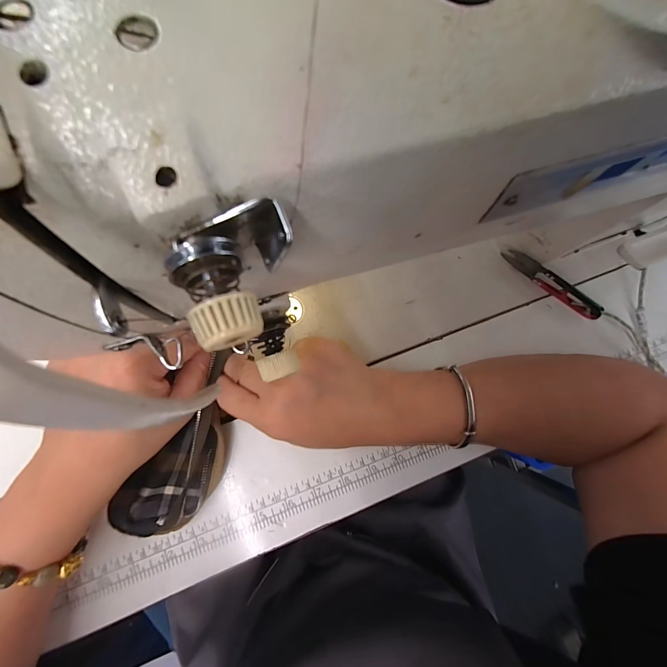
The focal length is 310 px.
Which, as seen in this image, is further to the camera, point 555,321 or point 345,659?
point 555,321

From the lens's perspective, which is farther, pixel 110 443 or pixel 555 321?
pixel 555 321

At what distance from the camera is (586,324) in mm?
297

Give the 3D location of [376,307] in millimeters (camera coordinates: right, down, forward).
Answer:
(40, -24, 290)

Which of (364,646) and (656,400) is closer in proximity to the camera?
(656,400)

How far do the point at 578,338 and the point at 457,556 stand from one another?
306 millimetres

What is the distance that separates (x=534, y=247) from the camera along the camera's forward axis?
27.1 centimetres

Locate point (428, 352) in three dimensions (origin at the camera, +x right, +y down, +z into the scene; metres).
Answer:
(0.089, 0.018, 0.286)

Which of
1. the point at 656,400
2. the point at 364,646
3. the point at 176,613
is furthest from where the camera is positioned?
the point at 176,613

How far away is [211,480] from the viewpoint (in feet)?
0.810

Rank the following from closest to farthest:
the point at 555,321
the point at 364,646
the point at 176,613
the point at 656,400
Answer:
1. the point at 656,400
2. the point at 364,646
3. the point at 555,321
4. the point at 176,613

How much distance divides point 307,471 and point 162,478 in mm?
114

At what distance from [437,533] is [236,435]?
0.306 meters

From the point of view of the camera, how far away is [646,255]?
9.48 inches

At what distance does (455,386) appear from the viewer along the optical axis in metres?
0.227

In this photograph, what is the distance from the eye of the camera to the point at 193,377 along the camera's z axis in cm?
22.8

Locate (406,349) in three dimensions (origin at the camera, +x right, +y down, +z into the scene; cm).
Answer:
(6.9, 1.5, 28.9)

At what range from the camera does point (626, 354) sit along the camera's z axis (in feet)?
0.992

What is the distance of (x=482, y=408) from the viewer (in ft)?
0.729

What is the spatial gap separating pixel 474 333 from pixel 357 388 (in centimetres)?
14.1

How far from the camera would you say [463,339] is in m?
0.287

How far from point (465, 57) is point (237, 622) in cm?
51.7

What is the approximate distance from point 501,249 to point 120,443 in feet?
1.140
